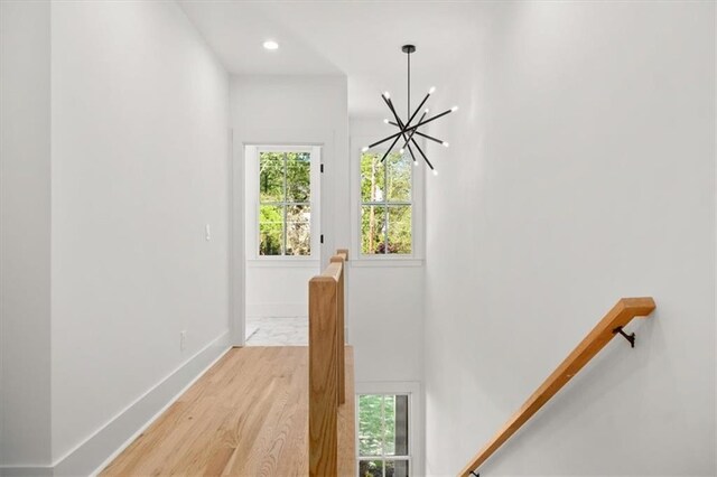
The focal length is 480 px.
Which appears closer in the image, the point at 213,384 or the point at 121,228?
the point at 121,228

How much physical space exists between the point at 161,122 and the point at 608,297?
2.61 metres

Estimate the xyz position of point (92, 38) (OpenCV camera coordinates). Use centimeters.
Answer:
(-119, -89, 216)

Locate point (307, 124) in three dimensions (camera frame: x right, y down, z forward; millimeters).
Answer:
(-491, -1095, 4652)

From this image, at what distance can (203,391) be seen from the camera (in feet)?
10.8

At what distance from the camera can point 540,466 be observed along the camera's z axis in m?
2.60

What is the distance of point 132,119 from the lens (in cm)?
256

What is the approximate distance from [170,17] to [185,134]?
753 mm

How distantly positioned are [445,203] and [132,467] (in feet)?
12.6

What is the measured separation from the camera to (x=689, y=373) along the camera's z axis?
145 cm

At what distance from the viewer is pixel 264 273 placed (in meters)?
7.20

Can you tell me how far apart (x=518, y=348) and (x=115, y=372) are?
2.27 m

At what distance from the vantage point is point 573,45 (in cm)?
222

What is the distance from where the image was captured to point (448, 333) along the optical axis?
4973mm

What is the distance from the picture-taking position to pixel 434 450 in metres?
5.89

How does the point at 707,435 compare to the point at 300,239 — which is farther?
the point at 300,239

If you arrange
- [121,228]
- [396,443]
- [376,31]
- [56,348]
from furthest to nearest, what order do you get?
[396,443] > [376,31] > [121,228] > [56,348]

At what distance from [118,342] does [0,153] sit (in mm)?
1016

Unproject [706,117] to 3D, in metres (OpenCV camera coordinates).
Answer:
(0.99, -0.35, 1.38)

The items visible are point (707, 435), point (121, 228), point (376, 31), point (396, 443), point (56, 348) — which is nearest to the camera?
point (707, 435)

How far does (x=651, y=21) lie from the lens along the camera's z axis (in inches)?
64.1

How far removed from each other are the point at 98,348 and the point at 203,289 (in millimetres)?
1580

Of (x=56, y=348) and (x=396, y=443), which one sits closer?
(x=56, y=348)
